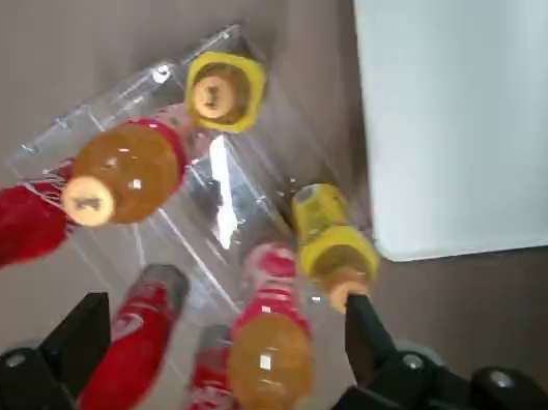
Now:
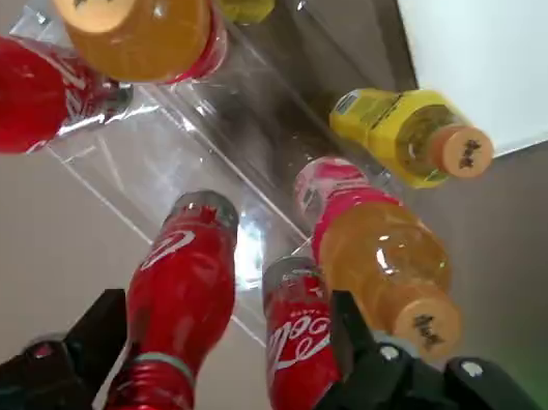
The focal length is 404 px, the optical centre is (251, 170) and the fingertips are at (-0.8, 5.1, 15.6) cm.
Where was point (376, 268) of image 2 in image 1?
[258, 374]
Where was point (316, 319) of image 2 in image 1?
[219, 390]
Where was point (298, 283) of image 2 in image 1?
[217, 354]
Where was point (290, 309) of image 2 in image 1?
[205, 376]
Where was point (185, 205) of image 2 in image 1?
[146, 283]
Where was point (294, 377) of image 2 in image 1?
out of view
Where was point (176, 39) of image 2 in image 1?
[149, 198]
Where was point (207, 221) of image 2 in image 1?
[157, 303]
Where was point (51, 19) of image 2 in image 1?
[72, 124]
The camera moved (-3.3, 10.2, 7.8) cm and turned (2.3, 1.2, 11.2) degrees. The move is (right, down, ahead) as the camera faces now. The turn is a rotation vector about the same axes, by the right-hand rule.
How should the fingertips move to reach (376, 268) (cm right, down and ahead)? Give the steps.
In image 1: (258, 374)
Lens distortion: small
With the camera's turn undone = (258, 374) rotated by (-2.3, -1.2, -11.2) degrees = (292, 390)
Parallax in y = 390 - 268 = 122 px
Pixels from centre = 390 - 170 = 220 px
Depth = (focal length × move down - pixels from centre × move ahead) / parallax = (404 × 10.2 - 220 × 7.8) / 122 = (4120.8 - 1716) / 122 = 2404.8 / 122 = 19.7 cm
Right of the camera = (x - centre x) × depth / focal length = (376 - 251) × 19.7 / 404 = 6.1 cm
Down from the camera = (y - centre y) × depth / focal length = (268 - 170) × 19.7 / 404 = 4.8 cm
From the fingertips = (right, down, depth) - fingertips = (6.1, 4.8, 19.7) - (-0.8, 5.1, 15.6) = (6.9, -0.3, 4.1) cm
Between the fingers? no
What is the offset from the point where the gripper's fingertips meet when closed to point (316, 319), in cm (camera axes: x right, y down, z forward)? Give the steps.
In image 1: (219, 390)
Lens distortion: small
With the camera's turn undone = (219, 390) rotated by (-2.3, -1.2, -11.2) degrees = (256, 415)
Parallax in y = 415 - 319 = 96 px
Pixels from centre = 415 - 170 = 245 px
Depth = (focal length × move down - pixels from centre × move ahead) / parallax = (404 × 10.2 - 245 × 7.8) / 96 = (4120.8 - 1911) / 96 = 2209.8 / 96 = 23.0 cm
Right of the camera = (x - centre x) × depth / focal length = (316 - 251) × 23.0 / 404 = 3.7 cm
Down from the camera = (y - centre y) × depth / focal length = (319 - 170) × 23.0 / 404 = 8.5 cm
From the fingertips = (right, down, depth) - fingertips = (3.7, 8.5, 23.0) - (-0.8, 5.1, 15.6) = (4.5, 3.4, 7.4) cm
Between the fingers? no
